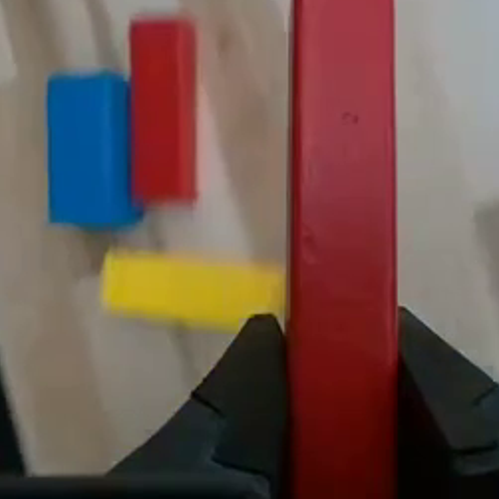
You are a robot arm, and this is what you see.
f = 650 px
(1) For a loop over y counting down from height-1 in top-left-origin pixel coordinates, which is reached first, the blue block at 90,148 or the thin red block at 342,313?
Solution: the thin red block
(2) If the blue block at 90,148 were put where the thin red block at 342,313 is and the thin red block at 342,313 where the blue block at 90,148 is, would the thin red block at 342,313 be moving away from the camera?
Solution: yes
(3) If an object at the centre and the blue block at 90,148 were listed from left to right, would the blue block at 90,148 be listed before or after the centre object?
Solution: before
(4) After rotating the image 180 degrees, does the blue block at 90,148 appear to the left of the yellow block at 191,291?
Solution: no
(5) If this photo is mirrored horizontally, which side of the yellow block at 191,291 will the thin red block at 342,313 be on, left or right?
Solution: left
